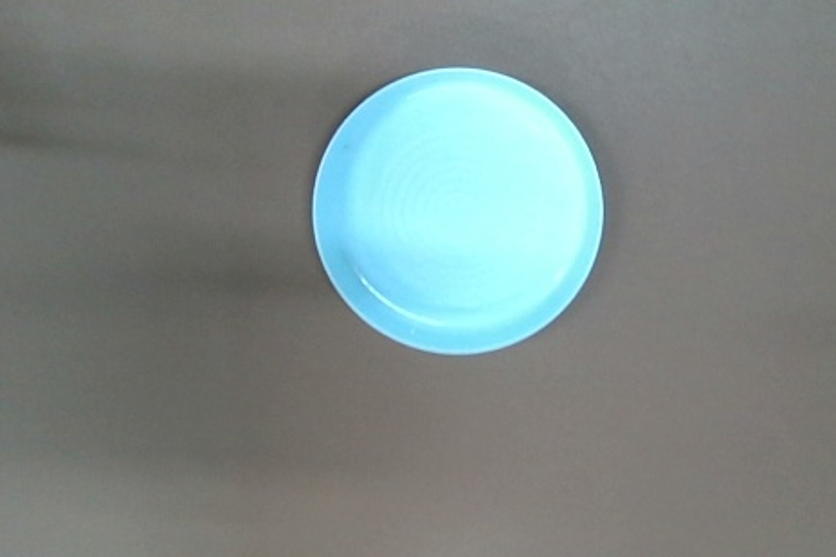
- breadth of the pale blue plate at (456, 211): 18.7 centimetres
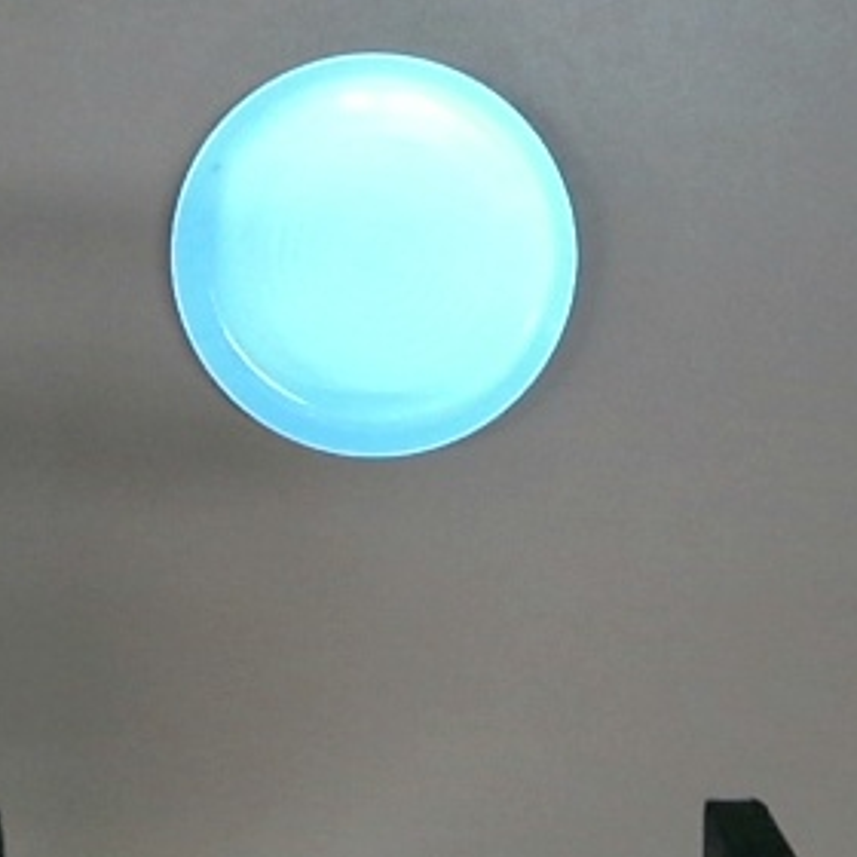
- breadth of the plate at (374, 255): 18.8 centimetres
